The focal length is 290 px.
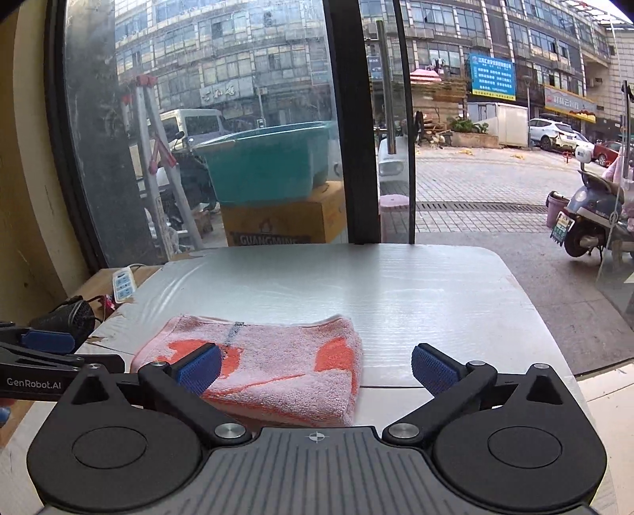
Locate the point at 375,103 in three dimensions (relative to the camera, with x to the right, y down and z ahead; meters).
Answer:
(0.102, -0.298, 0.453)

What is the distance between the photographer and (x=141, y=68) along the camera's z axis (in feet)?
1.51

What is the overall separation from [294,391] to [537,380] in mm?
205

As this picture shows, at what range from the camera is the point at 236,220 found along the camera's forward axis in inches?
29.51

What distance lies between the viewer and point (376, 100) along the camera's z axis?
0.45 m

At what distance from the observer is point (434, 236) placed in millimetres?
2571

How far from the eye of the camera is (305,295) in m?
0.42

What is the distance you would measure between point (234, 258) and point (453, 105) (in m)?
5.90

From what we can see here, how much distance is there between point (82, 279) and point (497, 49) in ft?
21.13

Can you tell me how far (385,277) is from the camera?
44.2 centimetres

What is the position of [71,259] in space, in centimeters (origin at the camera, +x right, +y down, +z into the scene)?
(-71.3, -4.2, 63.8)

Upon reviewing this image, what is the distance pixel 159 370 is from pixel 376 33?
1.861 ft

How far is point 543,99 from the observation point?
357.9 cm

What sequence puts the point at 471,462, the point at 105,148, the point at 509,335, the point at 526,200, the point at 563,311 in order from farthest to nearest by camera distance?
the point at 526,200
the point at 563,311
the point at 105,148
the point at 509,335
the point at 471,462

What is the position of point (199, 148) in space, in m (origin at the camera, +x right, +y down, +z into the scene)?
(-0.266, -0.284, 0.592)

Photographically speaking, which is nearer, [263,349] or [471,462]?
[471,462]

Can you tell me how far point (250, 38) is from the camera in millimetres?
431

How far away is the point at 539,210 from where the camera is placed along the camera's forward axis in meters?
2.90

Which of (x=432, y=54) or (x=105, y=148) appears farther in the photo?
(x=432, y=54)

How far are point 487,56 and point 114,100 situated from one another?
19.628 feet

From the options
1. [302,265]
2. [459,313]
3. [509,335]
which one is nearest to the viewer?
[509,335]

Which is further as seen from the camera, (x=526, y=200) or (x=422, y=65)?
(x=422, y=65)

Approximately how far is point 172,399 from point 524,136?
22.456ft
